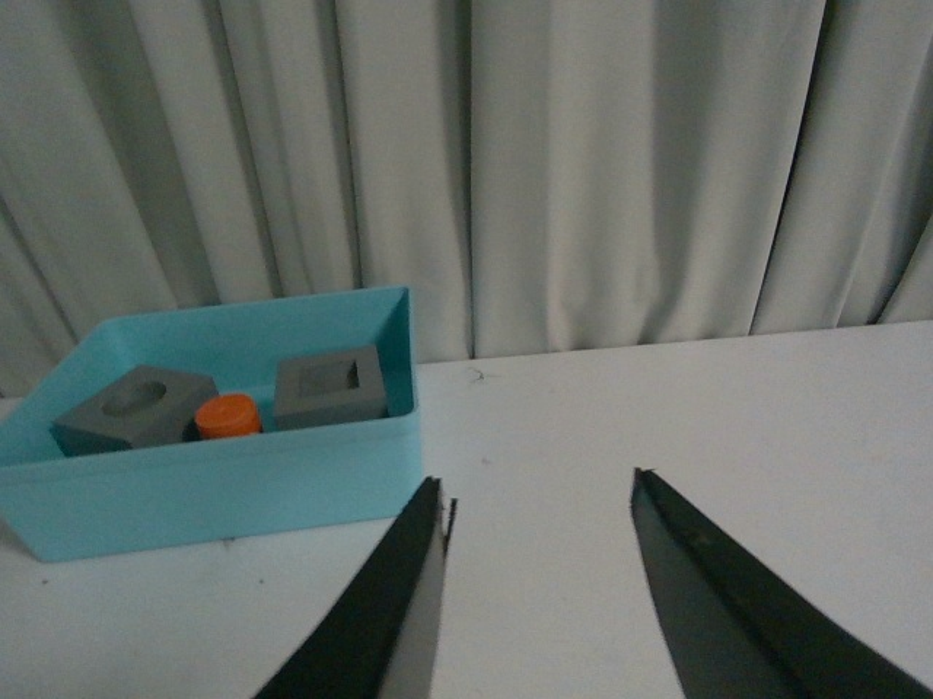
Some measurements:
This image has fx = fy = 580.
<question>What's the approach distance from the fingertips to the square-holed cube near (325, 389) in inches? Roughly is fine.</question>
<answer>13 inches ahead.</answer>
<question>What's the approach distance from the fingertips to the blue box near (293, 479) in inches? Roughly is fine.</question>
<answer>10 inches ahead.</answer>
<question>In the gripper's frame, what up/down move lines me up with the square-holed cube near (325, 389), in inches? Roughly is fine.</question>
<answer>Move the gripper 8 inches down.</answer>
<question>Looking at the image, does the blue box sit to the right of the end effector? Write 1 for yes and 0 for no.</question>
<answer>0</answer>
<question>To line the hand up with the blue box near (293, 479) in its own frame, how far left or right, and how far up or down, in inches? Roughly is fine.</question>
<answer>It's 5 inches left and 9 inches down.</answer>
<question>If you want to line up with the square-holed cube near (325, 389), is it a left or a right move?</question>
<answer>Going by the photo, left.</answer>
